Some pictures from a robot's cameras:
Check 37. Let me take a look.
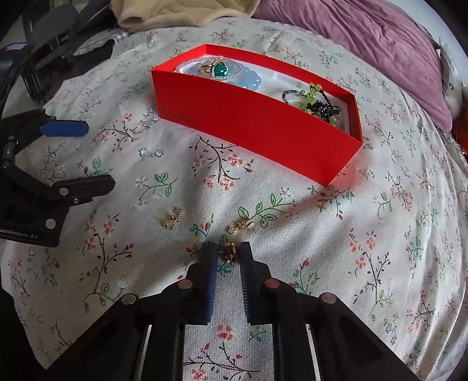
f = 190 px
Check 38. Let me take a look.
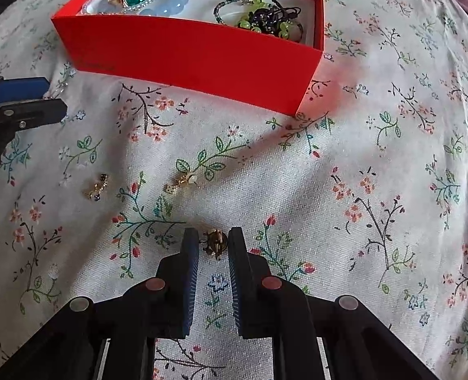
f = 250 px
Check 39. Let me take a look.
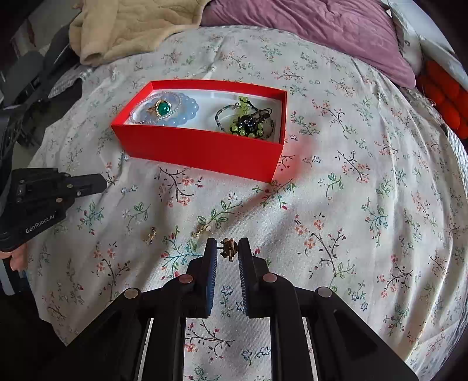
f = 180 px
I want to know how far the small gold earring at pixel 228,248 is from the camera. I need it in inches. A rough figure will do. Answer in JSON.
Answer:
{"answer_in": 5}
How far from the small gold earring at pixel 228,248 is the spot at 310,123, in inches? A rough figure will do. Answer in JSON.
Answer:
{"answer_in": 8}
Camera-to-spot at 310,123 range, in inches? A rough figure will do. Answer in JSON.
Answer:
{"answer_in": 9}
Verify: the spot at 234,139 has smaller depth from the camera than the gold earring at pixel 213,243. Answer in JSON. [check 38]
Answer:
{"answer": false}
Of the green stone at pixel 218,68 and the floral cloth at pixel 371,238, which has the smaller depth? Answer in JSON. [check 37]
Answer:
{"answer": "floral cloth"}
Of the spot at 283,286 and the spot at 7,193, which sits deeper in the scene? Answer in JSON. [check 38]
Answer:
{"answer": "spot at 7,193"}
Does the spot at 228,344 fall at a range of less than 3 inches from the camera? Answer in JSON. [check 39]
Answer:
{"answer": false}
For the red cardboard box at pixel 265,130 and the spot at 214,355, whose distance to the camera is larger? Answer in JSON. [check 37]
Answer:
{"answer": "red cardboard box at pixel 265,130"}
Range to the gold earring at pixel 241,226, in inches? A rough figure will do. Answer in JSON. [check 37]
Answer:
{"answer_in": 5}
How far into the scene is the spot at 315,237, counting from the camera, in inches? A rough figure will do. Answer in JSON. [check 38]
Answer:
{"answer_in": 5}
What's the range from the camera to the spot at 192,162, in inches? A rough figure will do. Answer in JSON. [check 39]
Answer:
{"answer_in": 7}
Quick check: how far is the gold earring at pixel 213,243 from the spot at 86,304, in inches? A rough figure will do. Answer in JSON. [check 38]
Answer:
{"answer_in": 3}
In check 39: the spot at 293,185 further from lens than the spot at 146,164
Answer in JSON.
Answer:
{"answer": false}
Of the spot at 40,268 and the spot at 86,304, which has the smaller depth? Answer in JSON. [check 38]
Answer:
{"answer": "spot at 86,304"}
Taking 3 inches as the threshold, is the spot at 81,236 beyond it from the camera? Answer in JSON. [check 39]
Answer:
{"answer": true}
